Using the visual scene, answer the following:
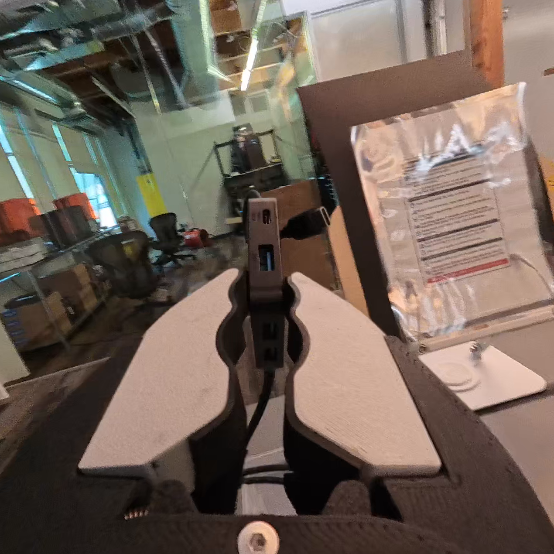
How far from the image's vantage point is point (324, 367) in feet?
0.274

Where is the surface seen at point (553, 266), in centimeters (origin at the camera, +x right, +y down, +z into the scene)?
(38.5, -1.1, 49.9)

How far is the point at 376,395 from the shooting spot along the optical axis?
7.6 cm

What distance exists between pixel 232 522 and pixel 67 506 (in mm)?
28

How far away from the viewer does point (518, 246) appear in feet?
1.638

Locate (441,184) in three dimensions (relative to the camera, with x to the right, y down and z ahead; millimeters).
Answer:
(225, -123, 497)

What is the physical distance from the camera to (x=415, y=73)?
0.583m

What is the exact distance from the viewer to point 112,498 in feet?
0.184

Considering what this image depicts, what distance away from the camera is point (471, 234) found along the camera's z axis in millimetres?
497

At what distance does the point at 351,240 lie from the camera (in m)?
0.491

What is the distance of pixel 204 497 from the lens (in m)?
0.357

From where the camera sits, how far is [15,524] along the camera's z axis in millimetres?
52

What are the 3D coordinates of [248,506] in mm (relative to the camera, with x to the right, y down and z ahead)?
(-36, 296, 430)
